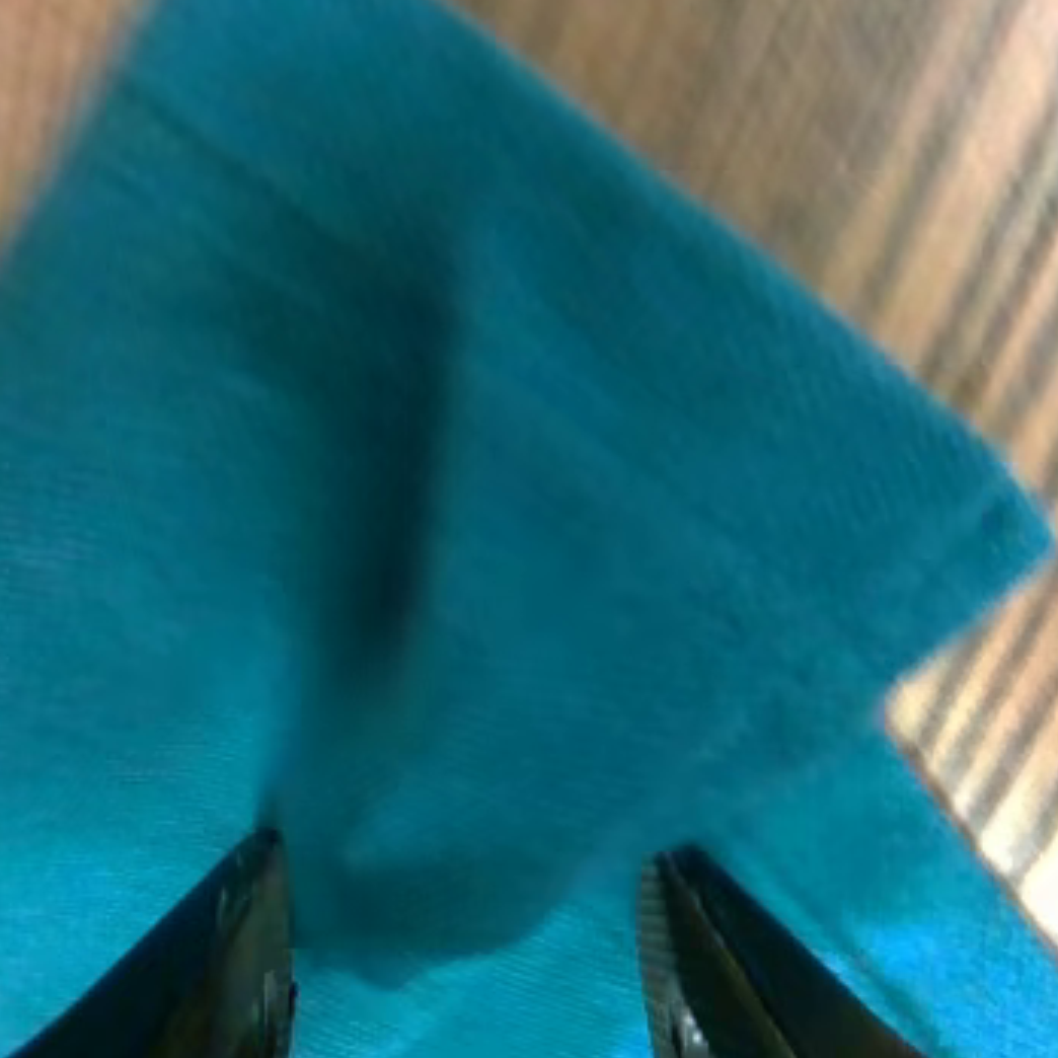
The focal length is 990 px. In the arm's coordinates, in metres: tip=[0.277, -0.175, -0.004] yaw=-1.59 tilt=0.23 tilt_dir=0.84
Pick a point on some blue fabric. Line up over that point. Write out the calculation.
Blue fabric: pixel (405, 512)
Going straight down, the gripper lands at: (497, 838)
Error right in the image ~ -0.010 m
Error up in the image ~ 0.034 m
Image right, in the arm's axes = (cos(yaw), sin(yaw)) = (cos(-1.59), sin(-1.59)) = (-0.019, -1.000)
Image up, in the arm's axes = (-sin(yaw), cos(yaw)) = (1.000, -0.019)
Move = error right * image right + error up * image up = -0.010 * (-0.019, -1.000) + 0.034 * (1.000, -0.019) = (0.034, 0.009) m
Target = tip + move = (0.277, -0.175) + (0.034, 0.009) = (0.311, -0.166) m
Distance to move = sqrt(0.034**2 + 0.009**2) = 0.035 m
Lined up before moving (within 0.02 m)? 0.035 >= 0.02, so no
